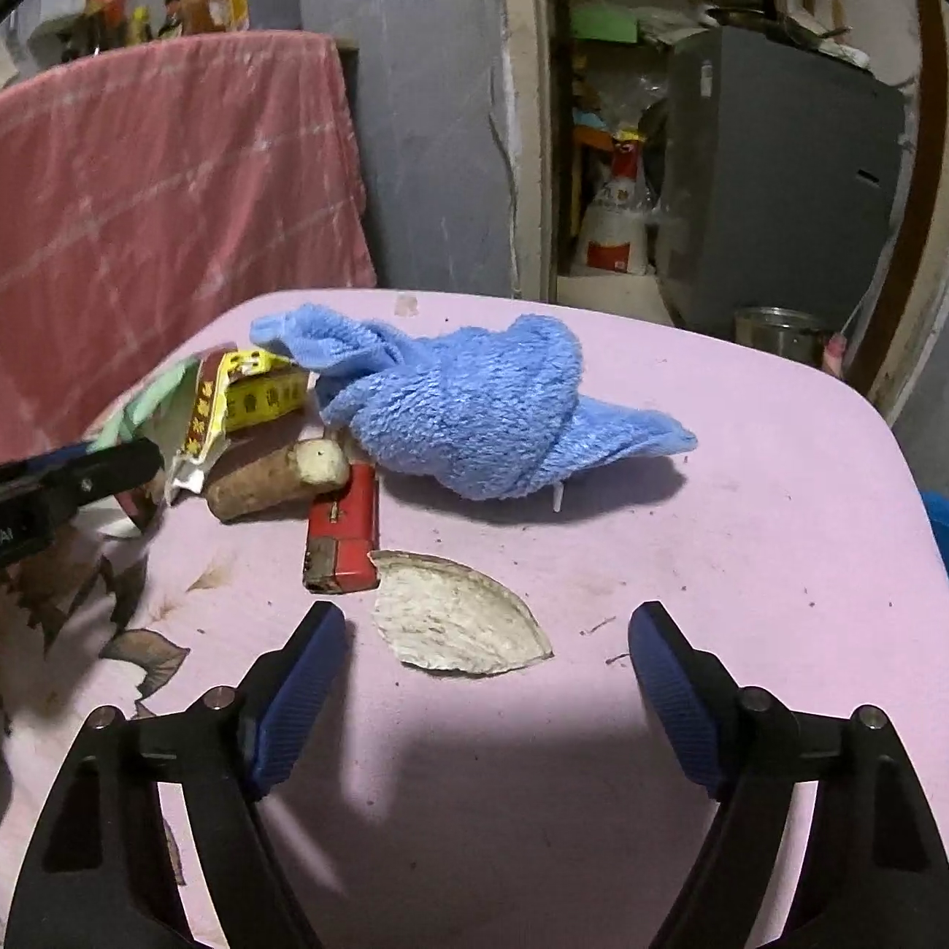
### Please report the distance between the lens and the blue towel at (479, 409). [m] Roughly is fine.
It's 0.12 m away.

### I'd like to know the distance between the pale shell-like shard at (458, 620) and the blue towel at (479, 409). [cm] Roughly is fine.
It's about 6 cm.

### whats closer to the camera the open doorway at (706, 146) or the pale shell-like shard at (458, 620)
The pale shell-like shard is closest.

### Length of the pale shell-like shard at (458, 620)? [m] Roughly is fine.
Probably 0.05 m.

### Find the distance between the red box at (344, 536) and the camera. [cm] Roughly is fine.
Roughly 13 cm.

